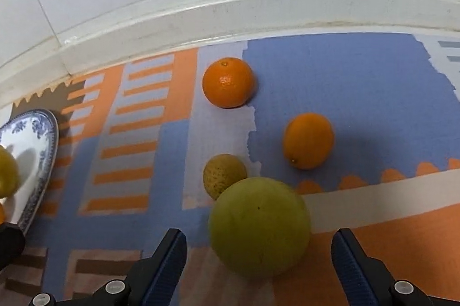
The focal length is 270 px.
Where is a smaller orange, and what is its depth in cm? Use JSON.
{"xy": [228, 78], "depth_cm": 19.0}
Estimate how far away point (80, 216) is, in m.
0.165
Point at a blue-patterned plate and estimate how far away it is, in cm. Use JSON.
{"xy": [29, 136], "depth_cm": 22.0}
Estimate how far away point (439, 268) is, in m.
0.121
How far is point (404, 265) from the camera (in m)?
0.126
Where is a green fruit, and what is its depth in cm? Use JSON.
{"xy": [258, 225], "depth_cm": 10.9}
